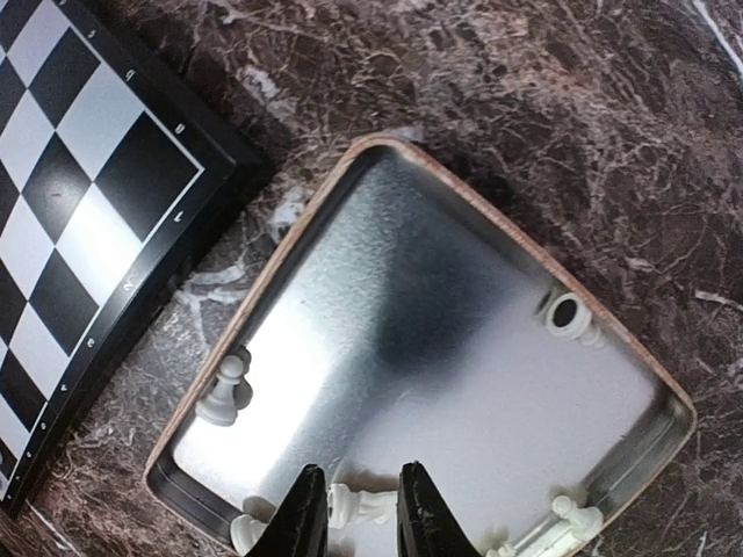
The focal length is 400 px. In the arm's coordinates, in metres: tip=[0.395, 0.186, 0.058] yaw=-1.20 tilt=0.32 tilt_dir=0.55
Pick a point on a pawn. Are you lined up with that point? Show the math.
Pawn: pixel (217, 406)
Going straight down, the gripper lands at: (369, 410)
Offset right in the image ≈ -0.054 m
Offset up in the image ≈ 0.001 m
Image right, in the arm's axes = (cos(yaw), sin(yaw)) = (cos(-1.20), sin(-1.20)) = (0.362, -0.932)
Image up, in the arm's axes = (-sin(yaw), cos(yaw)) = (0.932, 0.362)
Move = offset right × image right + offset up × image up = -0.054 × (0.362, -0.932) + 0.001 × (0.932, 0.362) = (-0.019, 0.051) m
Goal = tip + move = (0.395, 0.186) + (-0.019, 0.051) = (0.376, 0.237) m
Distance to move = √((-0.019)² + 0.051²) = 0.054 m
Lined up (within 0.02 m)? 0.054 ≥ 0.02, so no
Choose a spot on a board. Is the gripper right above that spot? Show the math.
Board: pixel (109, 173)
Going straight down, the gripper lands at: (369, 410)
Offset right in the image ≈ -0.087 m
Offset up in the image ≈ 0.085 m
Image right, in the arm's axes = (cos(yaw), sin(yaw)) = (cos(-1.20), sin(-1.20)) = (0.362, -0.932)
Image up, in the arm's axes = (-sin(yaw), cos(yaw)) = (0.932, 0.362)
Move = offset right × image right + offset up × image up = -0.087 × (0.362, -0.932) + 0.085 × (0.932, 0.362) = (0.048, 0.112) m
Goal = tip + move = (0.395, 0.186) + (0.048, 0.112) = (0.443, 0.298) m
Distance to move = √(0.048² + 0.112²) = 0.122 m
Lined up (within 0.02 m)? 0.122 ≥ 0.02, so no
